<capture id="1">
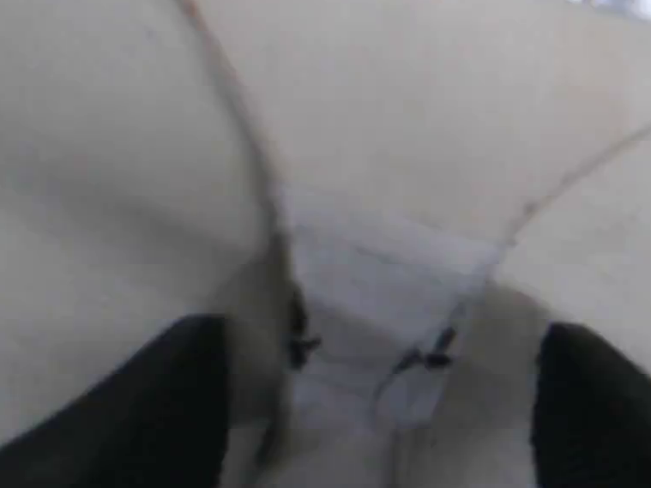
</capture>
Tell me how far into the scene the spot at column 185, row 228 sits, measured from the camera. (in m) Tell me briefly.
I'd say 0.117 m.
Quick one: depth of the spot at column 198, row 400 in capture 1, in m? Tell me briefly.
Around 0.107 m.
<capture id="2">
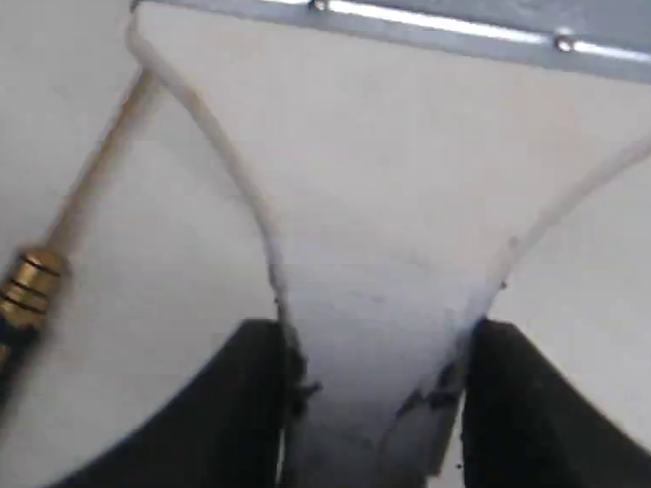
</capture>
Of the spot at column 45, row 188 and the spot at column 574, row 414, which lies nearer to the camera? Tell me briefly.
The spot at column 574, row 414, it seems.
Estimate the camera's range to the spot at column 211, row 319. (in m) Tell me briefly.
0.220 m from the camera.
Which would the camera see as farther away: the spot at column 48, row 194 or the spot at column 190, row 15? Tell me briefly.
The spot at column 48, row 194, it's more distant.
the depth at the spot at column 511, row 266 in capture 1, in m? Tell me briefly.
Roughly 0.121 m from the viewpoint.
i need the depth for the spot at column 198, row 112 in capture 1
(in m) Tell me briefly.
Depth: 0.114 m.
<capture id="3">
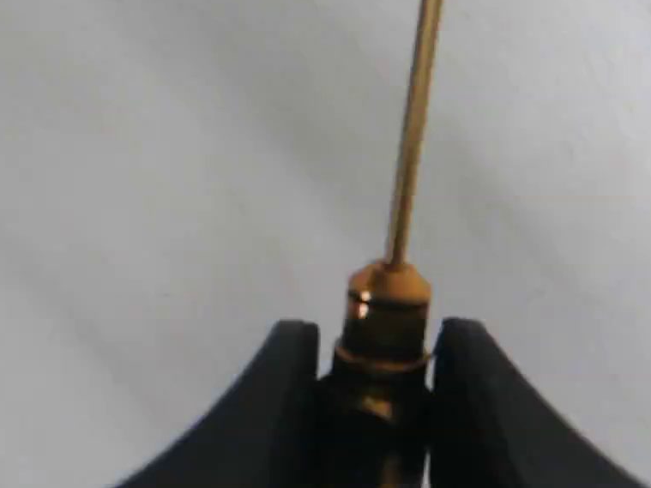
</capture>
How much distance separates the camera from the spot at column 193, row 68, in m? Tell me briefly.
Roughly 0.180 m from the viewpoint.
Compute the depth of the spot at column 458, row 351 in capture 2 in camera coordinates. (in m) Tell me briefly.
Roughly 0.098 m.
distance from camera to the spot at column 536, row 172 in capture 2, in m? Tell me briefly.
0.098 m from the camera.
